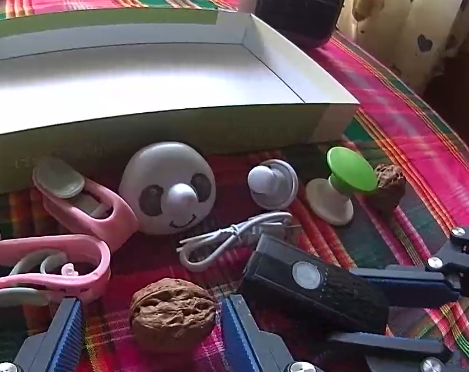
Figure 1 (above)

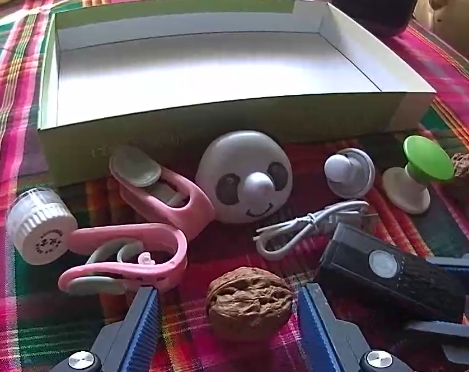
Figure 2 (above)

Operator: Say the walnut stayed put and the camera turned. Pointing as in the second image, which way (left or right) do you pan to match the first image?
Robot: right
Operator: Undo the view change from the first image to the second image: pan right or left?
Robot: right
